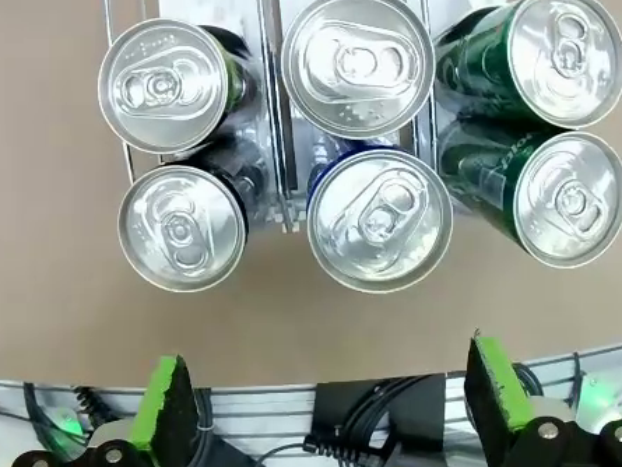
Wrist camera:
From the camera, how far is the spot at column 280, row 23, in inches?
About 11.1 in from the camera.

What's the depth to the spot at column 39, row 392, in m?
Maybe 0.514 m.

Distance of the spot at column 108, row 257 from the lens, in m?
I'd say 0.329 m.

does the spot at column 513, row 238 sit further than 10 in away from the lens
No.

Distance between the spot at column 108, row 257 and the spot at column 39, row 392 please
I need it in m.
Straight line: 0.307 m.

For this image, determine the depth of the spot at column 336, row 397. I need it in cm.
The spot at column 336, row 397 sits about 50.9 cm away.

